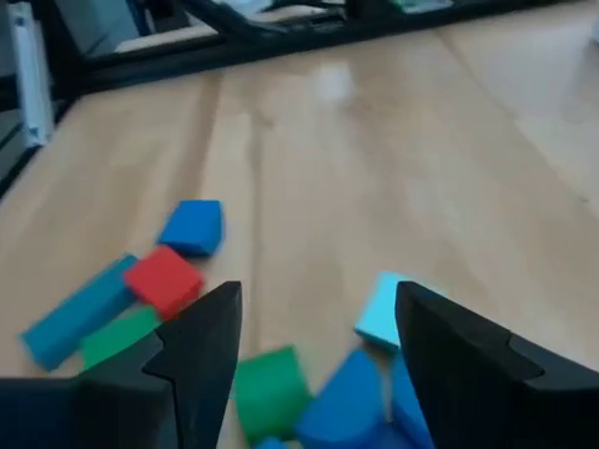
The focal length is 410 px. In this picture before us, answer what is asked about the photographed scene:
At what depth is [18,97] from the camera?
47.6cm

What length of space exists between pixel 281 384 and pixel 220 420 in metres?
0.087

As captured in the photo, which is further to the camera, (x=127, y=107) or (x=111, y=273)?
(x=127, y=107)

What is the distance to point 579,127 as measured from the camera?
0.945ft

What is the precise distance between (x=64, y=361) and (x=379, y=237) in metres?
0.188

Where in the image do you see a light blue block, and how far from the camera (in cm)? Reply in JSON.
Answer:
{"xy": [381, 311], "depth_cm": 18.6}

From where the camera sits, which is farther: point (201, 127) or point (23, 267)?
point (201, 127)

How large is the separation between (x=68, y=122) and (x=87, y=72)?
0.284 ft

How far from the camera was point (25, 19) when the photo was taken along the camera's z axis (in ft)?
1.329

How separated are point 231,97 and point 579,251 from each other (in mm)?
323

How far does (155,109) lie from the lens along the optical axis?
1.371 feet

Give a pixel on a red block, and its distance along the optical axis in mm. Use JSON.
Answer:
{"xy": [166, 277], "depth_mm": 215}

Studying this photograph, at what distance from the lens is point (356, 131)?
0.327 meters

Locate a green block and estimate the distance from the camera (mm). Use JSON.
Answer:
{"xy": [268, 373], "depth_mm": 171}

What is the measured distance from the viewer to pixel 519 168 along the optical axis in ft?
0.874

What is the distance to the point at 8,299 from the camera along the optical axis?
24.8 cm

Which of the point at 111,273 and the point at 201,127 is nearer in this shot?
the point at 111,273

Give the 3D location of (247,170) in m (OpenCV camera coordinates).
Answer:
(-0.040, -0.042, 0.311)

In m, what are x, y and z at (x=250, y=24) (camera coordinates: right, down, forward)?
(-0.056, -0.225, 0.450)

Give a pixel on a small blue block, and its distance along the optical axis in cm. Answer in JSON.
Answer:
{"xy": [191, 225], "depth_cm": 24.1}

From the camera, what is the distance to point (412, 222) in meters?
0.246

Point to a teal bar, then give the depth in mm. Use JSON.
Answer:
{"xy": [76, 316], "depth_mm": 211}
